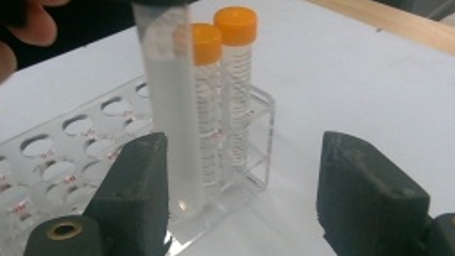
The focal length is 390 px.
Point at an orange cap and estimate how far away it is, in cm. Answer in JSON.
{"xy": [237, 20], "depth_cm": 18.0}
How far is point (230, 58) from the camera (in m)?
0.191
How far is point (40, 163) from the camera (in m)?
0.193
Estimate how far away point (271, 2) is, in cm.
47.0
